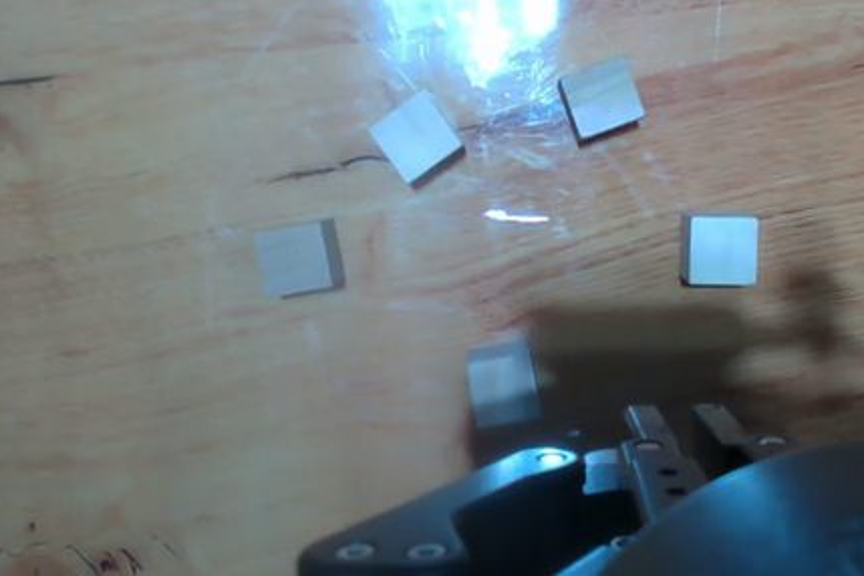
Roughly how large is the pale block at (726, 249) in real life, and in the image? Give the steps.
Actual span ≈ 3.3 cm
Edge pixels: (681, 249), (758, 249)
Span in the image = 758 − 681 = 77 px
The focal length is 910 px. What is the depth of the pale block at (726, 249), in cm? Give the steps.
Distance = focal length × actual span / span in the image = 910 × 3.3 / 77 = 39.0 cm
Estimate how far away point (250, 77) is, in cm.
41.9
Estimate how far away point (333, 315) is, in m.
0.429
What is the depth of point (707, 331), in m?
0.433
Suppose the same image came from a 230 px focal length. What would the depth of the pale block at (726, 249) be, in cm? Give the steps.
Distance = focal length × actual span / span in the image = 230 × 3.3 / 77 = 9.9 cm
